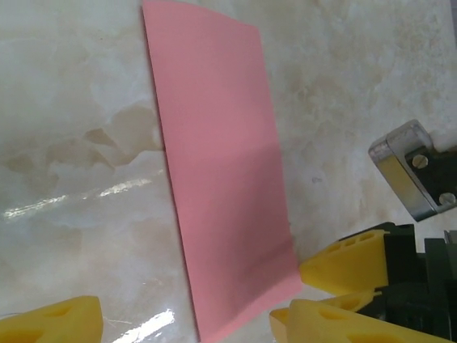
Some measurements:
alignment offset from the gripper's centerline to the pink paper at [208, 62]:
right by 0.007 metres; up by 0.060 metres
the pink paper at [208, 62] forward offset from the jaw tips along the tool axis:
0.142 metres
